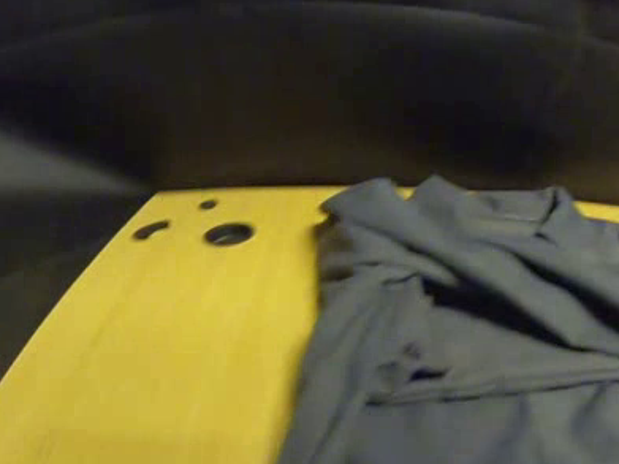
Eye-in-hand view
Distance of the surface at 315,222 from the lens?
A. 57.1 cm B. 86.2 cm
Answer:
A
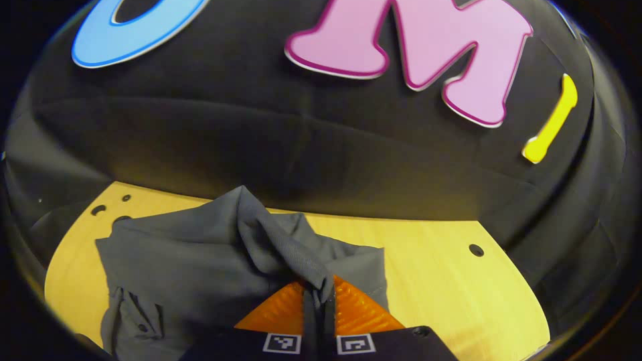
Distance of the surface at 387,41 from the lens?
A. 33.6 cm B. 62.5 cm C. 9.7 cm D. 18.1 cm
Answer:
D
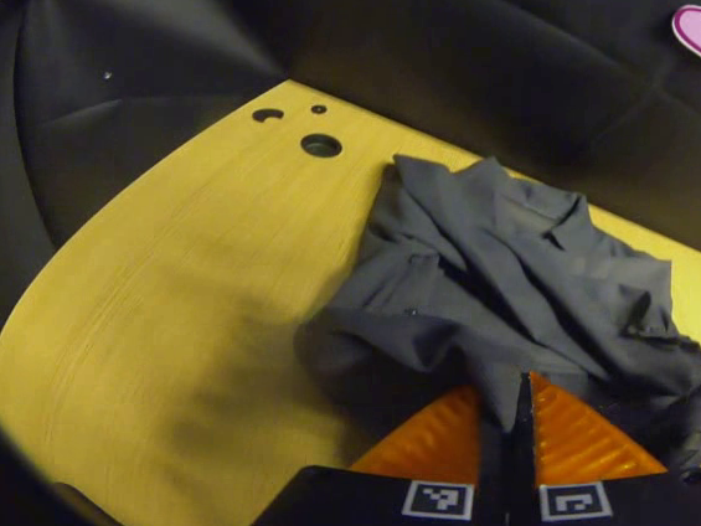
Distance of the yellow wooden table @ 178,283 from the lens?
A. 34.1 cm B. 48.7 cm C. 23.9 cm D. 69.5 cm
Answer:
A
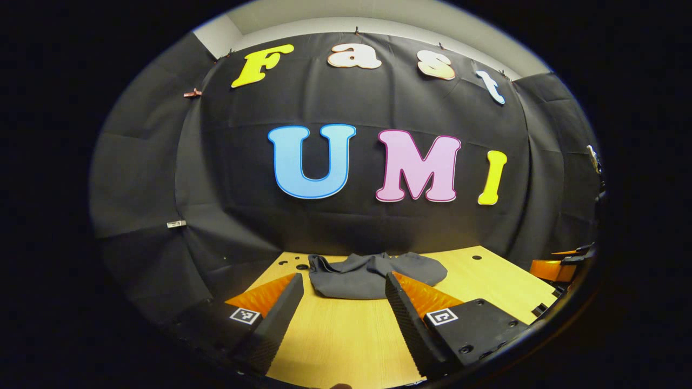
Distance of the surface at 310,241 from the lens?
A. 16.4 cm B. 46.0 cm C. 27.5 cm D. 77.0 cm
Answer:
D
